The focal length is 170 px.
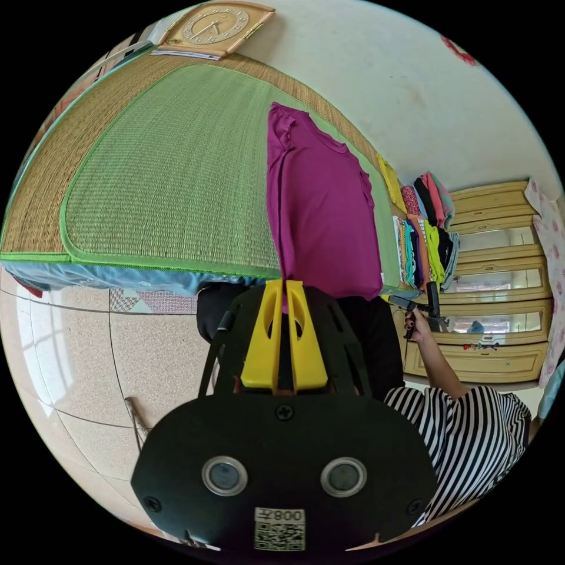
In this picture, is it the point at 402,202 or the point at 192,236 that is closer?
the point at 192,236

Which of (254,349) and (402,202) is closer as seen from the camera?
(254,349)

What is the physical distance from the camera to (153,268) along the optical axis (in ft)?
0.58

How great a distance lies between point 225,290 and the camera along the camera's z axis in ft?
0.90

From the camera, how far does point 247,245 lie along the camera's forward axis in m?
0.26

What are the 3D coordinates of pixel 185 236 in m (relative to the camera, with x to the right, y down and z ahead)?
(-0.139, -0.071, 0.203)

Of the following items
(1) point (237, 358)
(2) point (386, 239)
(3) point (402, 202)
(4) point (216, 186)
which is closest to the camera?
(1) point (237, 358)

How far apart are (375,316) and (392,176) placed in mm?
1027

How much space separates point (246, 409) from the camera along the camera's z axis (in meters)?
0.05

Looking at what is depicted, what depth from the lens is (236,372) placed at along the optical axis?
0.210 ft

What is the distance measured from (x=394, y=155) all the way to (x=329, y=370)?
1376 mm

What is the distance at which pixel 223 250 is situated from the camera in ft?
0.77

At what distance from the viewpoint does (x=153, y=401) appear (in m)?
0.51

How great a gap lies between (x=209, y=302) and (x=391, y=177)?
49.93 inches

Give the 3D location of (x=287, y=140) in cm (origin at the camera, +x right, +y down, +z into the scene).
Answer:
(0.7, -32.6, 28.4)

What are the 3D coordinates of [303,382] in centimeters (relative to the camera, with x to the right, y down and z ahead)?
(0.8, 3.9, 6.2)

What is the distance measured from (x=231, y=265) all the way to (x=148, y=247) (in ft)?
0.41

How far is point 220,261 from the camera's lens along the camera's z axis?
0.23 meters

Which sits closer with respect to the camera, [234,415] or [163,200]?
[234,415]

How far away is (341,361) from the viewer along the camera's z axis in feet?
0.23

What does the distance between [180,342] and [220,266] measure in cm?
59.7

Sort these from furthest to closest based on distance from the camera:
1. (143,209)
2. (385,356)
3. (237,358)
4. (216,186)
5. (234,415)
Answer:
(385,356) > (216,186) > (143,209) > (237,358) > (234,415)

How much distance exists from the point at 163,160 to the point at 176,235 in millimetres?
145
